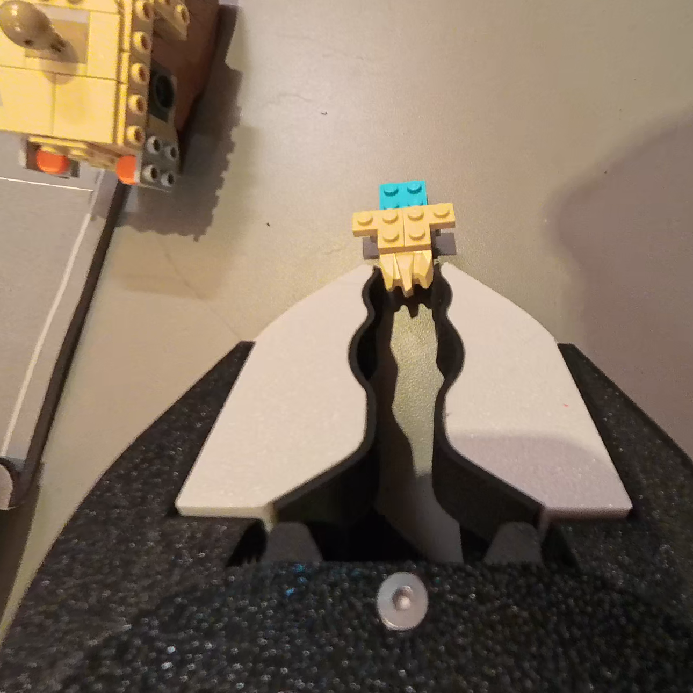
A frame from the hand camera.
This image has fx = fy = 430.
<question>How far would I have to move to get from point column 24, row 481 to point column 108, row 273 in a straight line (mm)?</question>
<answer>68</answer>
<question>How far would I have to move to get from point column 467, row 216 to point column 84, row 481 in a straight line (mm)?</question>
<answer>151</answer>
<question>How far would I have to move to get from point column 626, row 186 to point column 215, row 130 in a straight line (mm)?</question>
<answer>154</answer>
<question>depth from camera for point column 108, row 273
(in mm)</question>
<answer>163</answer>
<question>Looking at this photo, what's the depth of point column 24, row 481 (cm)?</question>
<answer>15.4</answer>
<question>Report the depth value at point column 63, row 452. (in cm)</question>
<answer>15.6</answer>
